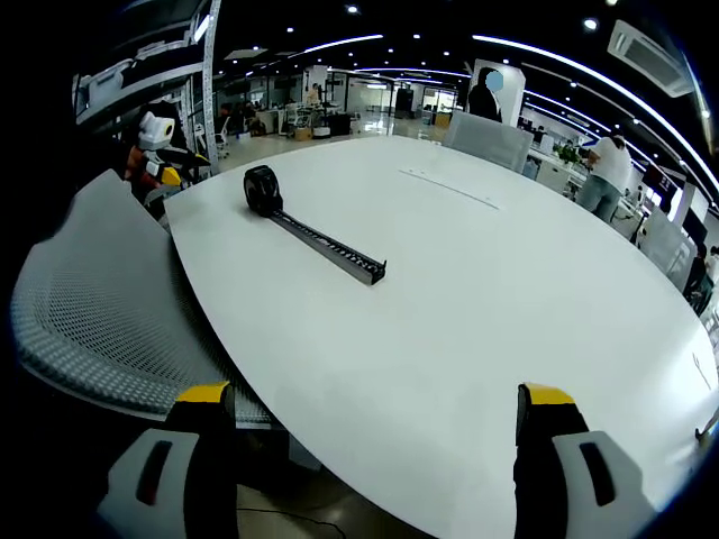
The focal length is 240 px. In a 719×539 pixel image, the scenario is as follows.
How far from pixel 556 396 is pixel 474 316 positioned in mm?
200

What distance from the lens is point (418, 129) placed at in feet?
15.219

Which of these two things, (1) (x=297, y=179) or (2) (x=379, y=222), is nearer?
(2) (x=379, y=222)

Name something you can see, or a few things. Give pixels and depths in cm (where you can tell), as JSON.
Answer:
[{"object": "case", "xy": [264, 189], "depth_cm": 36.9}, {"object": "grey mesh chair", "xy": [102, 326]}]

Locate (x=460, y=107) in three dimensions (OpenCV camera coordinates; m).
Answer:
(2.092, -3.842, 4.126)

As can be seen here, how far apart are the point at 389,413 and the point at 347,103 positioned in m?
6.600

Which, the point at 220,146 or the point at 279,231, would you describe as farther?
the point at 220,146

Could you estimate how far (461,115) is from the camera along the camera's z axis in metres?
1.013

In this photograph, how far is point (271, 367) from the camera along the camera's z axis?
0.663 feet

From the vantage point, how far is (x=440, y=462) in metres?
0.145

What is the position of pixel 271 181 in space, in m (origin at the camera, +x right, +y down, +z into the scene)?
(-0.171, -0.167, 0.373)

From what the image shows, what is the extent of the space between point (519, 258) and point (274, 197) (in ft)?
1.495

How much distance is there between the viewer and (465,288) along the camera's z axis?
304 millimetres

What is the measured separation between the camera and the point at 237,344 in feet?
0.706

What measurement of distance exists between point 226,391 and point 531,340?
1.026 ft

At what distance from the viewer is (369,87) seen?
15.828ft

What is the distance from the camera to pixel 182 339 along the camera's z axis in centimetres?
20.9

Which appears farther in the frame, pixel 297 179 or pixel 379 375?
pixel 297 179
